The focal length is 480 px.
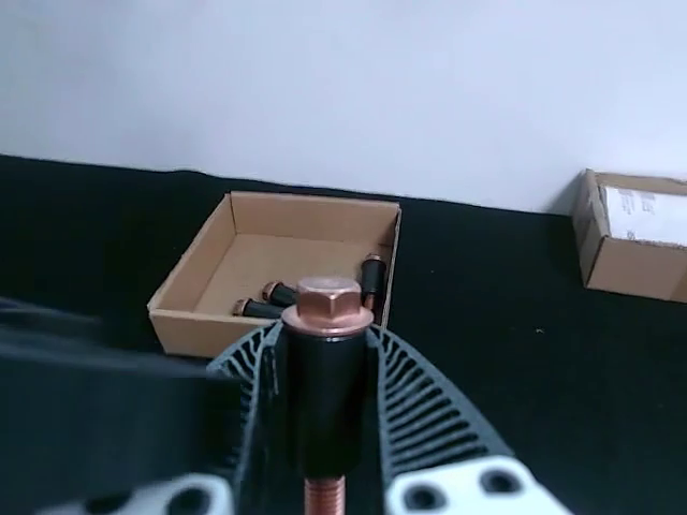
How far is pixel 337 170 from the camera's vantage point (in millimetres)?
510

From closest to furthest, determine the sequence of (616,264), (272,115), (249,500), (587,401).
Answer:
(249,500), (587,401), (616,264), (272,115)

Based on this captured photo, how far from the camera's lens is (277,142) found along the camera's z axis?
0.506 m

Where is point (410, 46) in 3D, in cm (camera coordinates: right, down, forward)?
(4.9, -19.1, 43.9)

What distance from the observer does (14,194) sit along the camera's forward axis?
1.713 feet

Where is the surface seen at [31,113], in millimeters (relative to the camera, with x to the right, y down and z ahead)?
(-363, -162, 542)

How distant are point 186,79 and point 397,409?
0.485m

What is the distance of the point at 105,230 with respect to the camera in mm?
467

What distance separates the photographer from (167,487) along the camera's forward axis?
77 millimetres

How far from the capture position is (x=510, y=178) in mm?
483

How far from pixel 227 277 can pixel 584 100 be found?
0.353 m

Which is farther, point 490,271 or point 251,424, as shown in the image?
point 490,271

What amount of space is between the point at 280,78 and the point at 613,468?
419 millimetres

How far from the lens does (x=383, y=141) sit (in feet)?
1.592

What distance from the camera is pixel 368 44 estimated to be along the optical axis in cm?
44.5

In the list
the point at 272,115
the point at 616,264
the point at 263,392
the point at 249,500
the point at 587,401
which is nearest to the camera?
the point at 249,500

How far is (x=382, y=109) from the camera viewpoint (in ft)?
1.545

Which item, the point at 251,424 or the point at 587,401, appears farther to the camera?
the point at 587,401

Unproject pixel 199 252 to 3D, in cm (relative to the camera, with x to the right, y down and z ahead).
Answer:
(-12.4, -0.4, 38.3)

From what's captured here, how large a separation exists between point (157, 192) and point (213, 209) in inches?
3.01

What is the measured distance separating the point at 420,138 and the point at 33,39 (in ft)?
1.352

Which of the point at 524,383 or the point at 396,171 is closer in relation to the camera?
the point at 524,383

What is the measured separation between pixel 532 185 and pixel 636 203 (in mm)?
91
